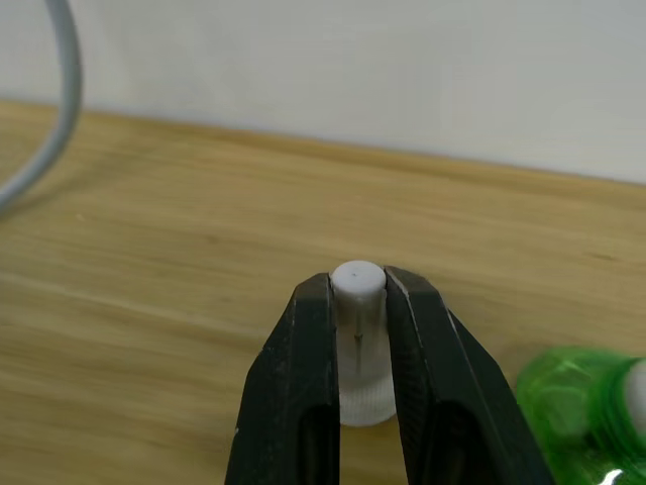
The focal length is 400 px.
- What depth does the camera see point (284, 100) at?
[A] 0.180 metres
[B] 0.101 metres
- A
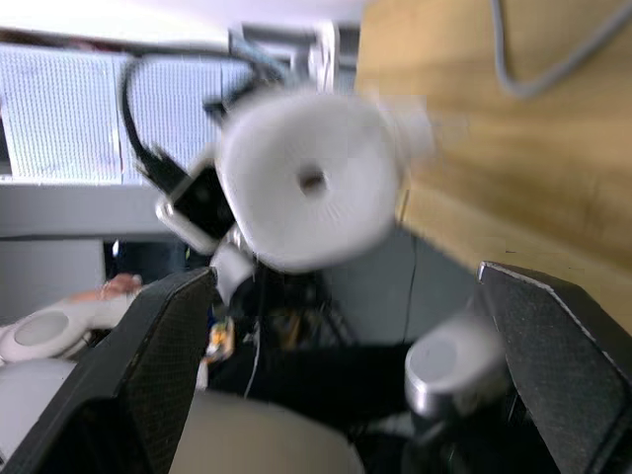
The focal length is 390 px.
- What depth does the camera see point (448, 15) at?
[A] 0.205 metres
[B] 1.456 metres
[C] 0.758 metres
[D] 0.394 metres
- D
